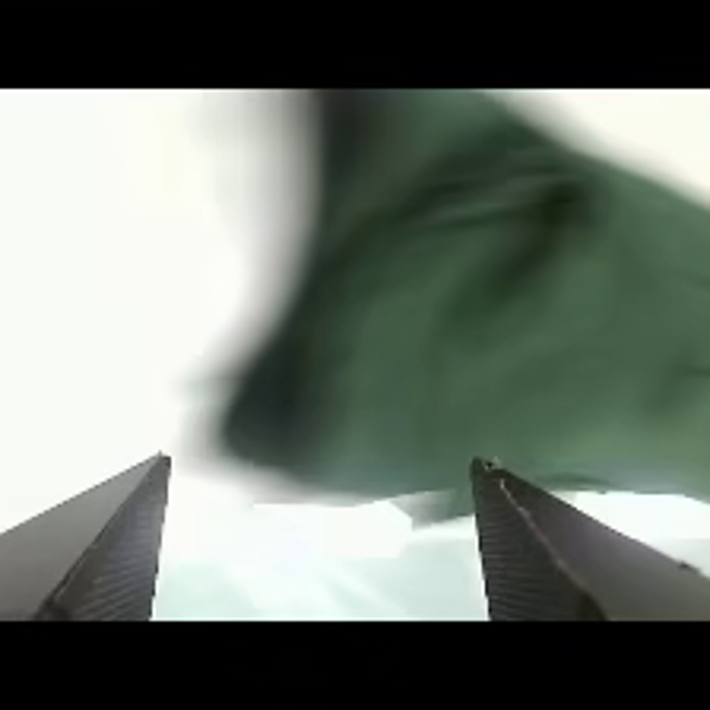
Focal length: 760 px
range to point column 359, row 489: 0.347 m
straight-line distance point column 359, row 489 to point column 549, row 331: 0.120 m
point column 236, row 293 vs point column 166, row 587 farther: point column 166, row 587
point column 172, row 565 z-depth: 0.307 m
